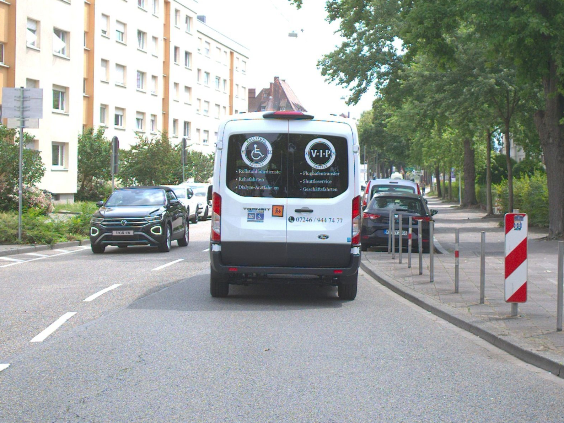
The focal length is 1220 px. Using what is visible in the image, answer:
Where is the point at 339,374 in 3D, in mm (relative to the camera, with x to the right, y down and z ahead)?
(481, 1340, 10093)

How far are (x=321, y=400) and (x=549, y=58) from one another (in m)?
23.6

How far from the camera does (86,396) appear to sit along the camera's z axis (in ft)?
28.6

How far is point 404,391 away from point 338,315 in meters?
5.44

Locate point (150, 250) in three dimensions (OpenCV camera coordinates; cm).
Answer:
(-308, 91, 2856)

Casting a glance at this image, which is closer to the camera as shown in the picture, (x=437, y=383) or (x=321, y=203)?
(x=437, y=383)

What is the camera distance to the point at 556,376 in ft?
33.7

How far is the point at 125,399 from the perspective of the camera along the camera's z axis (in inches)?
342

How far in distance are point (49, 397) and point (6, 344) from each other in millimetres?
3086

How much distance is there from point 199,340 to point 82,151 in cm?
5090

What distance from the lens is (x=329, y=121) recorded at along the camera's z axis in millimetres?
15346

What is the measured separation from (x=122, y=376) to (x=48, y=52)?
160 feet

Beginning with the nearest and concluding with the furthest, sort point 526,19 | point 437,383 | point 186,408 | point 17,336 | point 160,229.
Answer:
point 186,408 < point 437,383 < point 17,336 < point 160,229 < point 526,19

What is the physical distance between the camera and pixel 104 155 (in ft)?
221

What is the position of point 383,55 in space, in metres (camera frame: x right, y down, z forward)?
(6.01, -9.08, 71.60)

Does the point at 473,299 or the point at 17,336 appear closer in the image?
the point at 17,336

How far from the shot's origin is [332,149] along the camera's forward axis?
1555 centimetres

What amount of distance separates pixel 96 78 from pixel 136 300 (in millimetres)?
58680

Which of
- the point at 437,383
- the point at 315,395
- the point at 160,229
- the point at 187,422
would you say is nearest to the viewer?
the point at 187,422

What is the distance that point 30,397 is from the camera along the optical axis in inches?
338

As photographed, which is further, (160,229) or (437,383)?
(160,229)

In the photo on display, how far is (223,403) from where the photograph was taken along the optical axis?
28.3 feet

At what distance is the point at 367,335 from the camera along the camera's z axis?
12.7 meters
